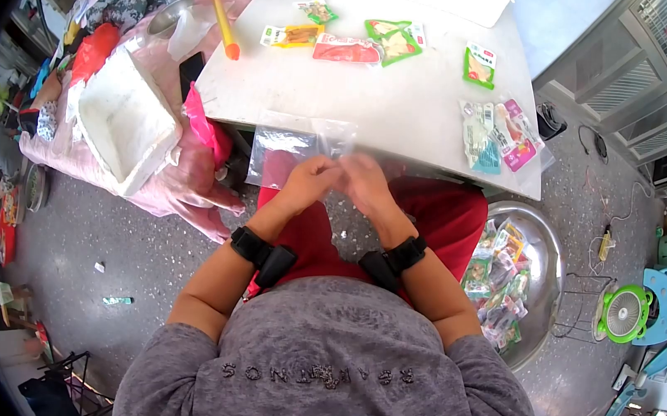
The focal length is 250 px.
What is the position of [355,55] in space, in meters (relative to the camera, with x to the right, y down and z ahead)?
(0.042, -0.312, 0.448)

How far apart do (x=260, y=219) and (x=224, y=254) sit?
0.233 feet

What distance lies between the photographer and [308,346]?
0.201 metres

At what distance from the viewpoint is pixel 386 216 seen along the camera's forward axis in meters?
0.364

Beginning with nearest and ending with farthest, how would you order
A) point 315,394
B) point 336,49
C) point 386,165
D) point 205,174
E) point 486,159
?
point 315,394
point 486,159
point 336,49
point 205,174
point 386,165

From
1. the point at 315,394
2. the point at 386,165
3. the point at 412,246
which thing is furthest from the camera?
the point at 386,165

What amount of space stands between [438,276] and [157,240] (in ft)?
3.411

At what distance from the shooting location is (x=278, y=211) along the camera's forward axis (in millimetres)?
346

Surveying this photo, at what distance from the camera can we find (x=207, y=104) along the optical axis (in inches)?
17.76

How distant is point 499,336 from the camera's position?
74.6 cm

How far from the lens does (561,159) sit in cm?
92.6

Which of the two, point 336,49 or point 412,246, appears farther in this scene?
point 336,49

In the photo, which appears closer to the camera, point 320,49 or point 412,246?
point 412,246

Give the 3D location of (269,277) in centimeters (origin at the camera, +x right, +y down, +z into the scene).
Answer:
(-9.1, 9.8, 34.2)

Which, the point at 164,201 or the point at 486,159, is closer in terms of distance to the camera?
the point at 486,159

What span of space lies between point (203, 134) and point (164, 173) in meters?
0.135

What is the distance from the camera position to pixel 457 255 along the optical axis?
18.39 inches

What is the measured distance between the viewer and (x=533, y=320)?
0.739 meters

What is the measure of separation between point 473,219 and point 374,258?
0.249 m

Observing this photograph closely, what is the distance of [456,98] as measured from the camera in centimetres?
44.4

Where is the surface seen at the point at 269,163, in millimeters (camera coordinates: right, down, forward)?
(-120, -83, 462)

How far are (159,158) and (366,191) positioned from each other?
451 mm

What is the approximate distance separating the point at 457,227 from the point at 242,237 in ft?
1.299
